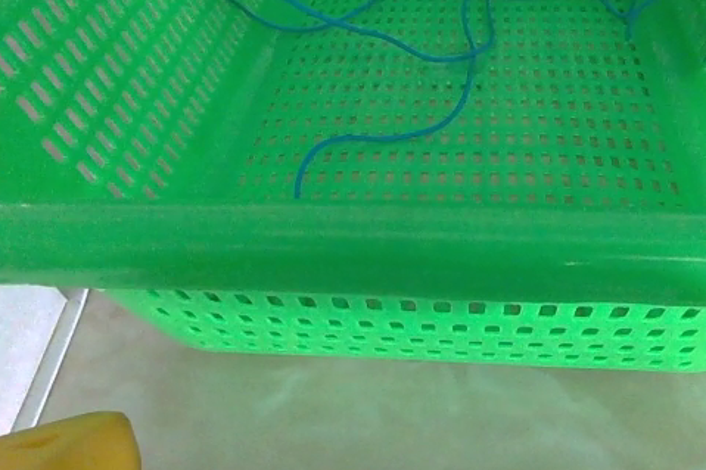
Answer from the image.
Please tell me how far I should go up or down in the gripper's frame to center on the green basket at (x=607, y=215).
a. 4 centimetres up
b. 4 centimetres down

a

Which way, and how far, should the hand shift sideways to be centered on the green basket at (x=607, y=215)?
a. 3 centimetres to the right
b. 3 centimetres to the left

a

